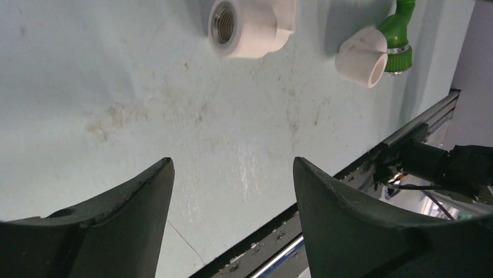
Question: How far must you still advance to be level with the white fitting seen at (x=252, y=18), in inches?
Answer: About 2.6 in.

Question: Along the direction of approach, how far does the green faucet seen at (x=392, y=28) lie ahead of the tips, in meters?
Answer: About 0.191 m.

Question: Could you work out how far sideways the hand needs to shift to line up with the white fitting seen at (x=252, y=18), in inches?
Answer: Right: 0.4 in.

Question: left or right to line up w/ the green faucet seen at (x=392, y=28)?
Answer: Right.

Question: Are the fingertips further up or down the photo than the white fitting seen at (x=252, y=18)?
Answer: Down.

